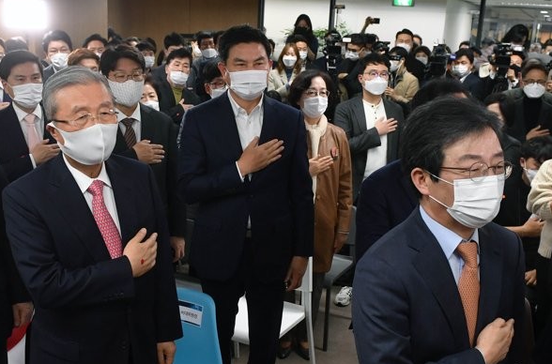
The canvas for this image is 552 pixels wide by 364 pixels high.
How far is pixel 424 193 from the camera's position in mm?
1675

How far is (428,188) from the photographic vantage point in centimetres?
166

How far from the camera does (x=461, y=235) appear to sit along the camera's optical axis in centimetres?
167

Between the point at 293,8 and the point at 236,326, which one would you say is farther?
the point at 293,8

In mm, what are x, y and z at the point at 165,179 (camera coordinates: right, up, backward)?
(-610, 11, -3521)

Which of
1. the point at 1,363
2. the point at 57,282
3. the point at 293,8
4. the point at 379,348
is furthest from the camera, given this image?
the point at 293,8

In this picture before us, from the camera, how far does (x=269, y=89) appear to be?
6.65 meters

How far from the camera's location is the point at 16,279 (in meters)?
2.43

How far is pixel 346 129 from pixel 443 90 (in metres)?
1.38

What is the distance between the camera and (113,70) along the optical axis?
349 centimetres

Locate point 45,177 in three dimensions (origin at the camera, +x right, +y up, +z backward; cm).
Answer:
(-70, 1, -193)

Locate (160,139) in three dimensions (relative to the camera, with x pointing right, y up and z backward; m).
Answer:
(-0.65, 0.24, -3.58)

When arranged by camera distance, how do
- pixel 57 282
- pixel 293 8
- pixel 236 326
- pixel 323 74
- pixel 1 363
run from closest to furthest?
pixel 57 282, pixel 1 363, pixel 236 326, pixel 323 74, pixel 293 8

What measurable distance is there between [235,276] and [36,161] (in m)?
1.28

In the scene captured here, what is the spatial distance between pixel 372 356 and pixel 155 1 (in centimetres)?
1552

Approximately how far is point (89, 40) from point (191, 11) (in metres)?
9.52

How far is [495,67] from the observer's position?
7.07 metres

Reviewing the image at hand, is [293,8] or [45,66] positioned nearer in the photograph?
[45,66]

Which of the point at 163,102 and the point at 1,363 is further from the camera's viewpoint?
the point at 163,102

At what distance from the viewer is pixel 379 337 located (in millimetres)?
1500

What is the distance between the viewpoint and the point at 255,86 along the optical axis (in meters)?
2.81

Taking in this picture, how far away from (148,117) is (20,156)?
0.73 metres

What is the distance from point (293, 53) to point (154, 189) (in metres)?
5.26
